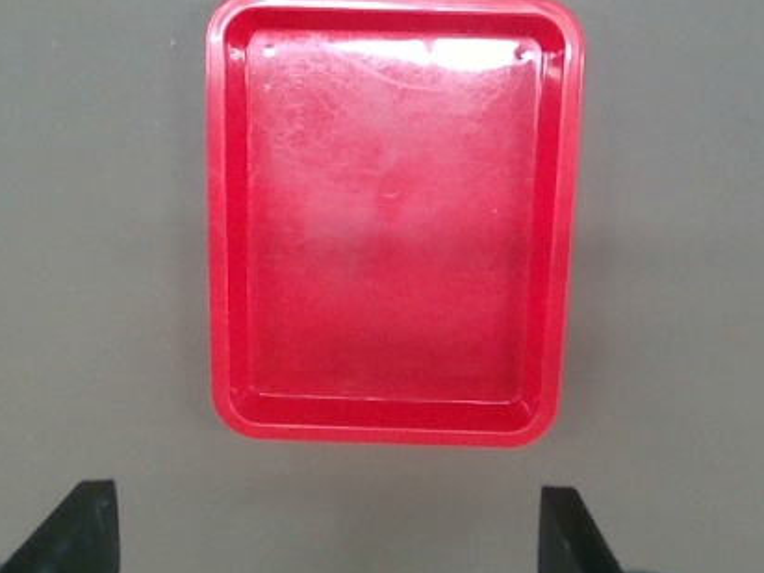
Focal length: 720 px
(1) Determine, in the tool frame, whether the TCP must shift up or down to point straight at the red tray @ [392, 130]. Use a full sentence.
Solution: For pointing at the red tray @ [392, 130], the required vertical shift in the tool frame is up.
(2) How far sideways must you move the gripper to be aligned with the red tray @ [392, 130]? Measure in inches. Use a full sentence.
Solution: For the fingers to line up with the red tray @ [392, 130], the hand should shift 0.8 in right.
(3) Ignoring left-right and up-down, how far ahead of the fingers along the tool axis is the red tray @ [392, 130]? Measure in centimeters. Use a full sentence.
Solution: To be level with the red tray @ [392, 130], the gripper must still advance 38.9 cm.
